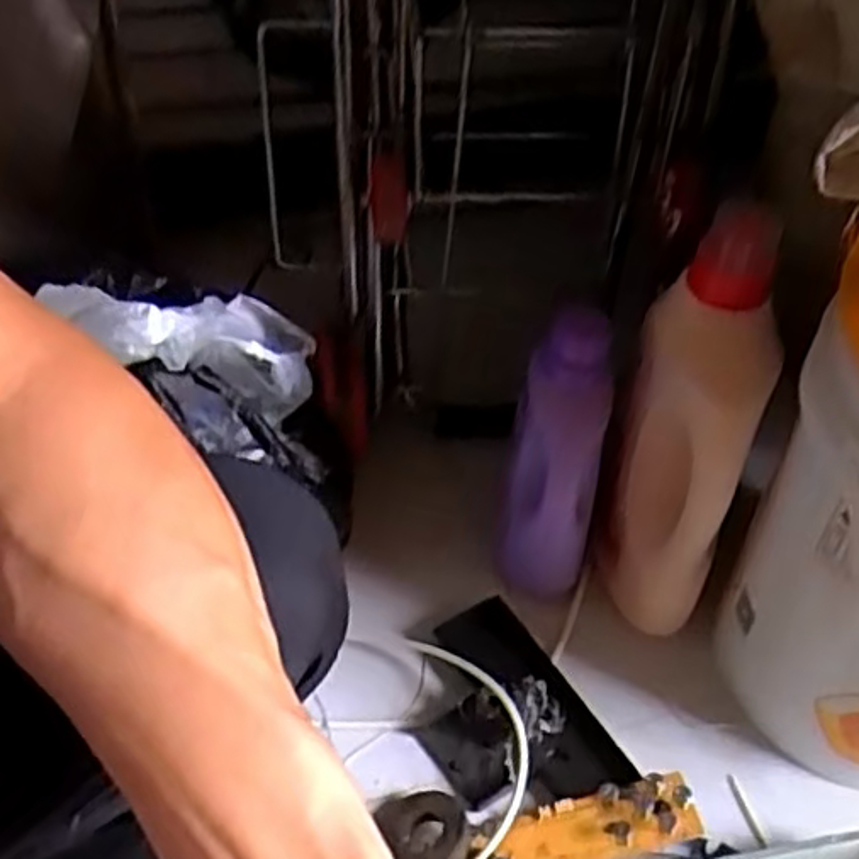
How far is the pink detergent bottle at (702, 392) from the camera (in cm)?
82.6
